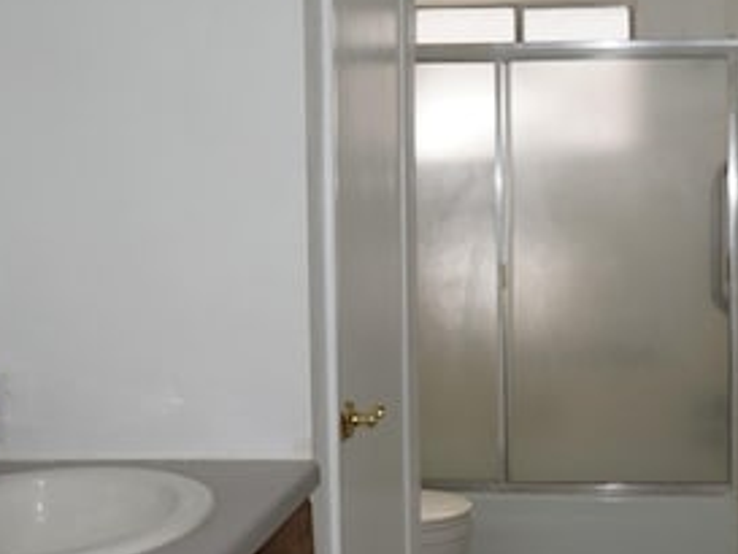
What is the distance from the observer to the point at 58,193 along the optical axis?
184 cm

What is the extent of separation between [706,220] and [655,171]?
0.23 metres

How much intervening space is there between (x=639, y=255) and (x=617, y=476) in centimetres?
74

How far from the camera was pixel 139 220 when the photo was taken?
1.82m

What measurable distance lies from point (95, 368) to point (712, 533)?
2278 millimetres

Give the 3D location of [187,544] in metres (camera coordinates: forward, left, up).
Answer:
(1.33, 0.21, -0.32)

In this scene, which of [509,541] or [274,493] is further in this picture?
[509,541]

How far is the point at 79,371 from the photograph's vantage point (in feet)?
6.05

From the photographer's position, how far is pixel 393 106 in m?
2.39

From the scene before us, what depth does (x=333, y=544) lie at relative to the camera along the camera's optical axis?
1.83m

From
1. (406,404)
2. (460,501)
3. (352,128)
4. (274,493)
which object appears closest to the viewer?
(274,493)

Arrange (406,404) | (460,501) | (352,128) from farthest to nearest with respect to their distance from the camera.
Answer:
(460,501), (406,404), (352,128)

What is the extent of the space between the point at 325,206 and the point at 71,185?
0.41m

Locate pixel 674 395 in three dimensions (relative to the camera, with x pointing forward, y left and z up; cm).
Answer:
(350, -101, -40)

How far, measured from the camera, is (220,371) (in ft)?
5.91

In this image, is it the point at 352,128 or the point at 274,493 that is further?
the point at 352,128

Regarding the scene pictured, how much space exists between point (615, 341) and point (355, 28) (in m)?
1.86

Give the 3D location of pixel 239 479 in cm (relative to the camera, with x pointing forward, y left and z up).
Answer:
(167, 19, -30)

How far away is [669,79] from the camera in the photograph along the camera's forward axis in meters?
3.46

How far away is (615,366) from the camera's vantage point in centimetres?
355

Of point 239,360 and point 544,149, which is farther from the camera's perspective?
point 544,149

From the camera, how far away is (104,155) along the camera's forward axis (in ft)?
5.98

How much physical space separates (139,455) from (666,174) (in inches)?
87.6
